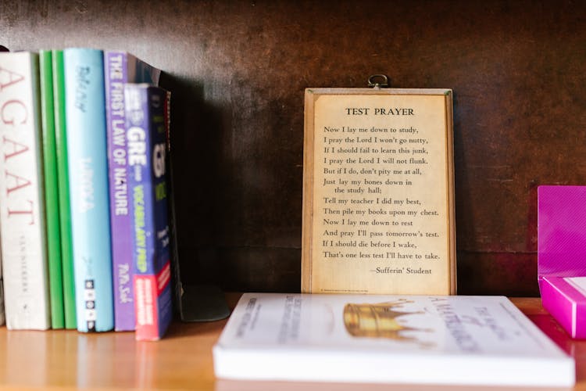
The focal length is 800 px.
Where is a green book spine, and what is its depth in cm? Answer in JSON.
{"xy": [64, 186], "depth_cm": 60.4}
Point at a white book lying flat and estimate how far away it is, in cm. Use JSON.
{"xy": [388, 340], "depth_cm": 55.9}
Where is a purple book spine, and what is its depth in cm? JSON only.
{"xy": [118, 188], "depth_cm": 59.5}
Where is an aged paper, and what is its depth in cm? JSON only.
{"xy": [378, 191], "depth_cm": 67.1}
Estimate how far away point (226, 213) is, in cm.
71.7
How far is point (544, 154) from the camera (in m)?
0.694
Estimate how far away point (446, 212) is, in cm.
66.8
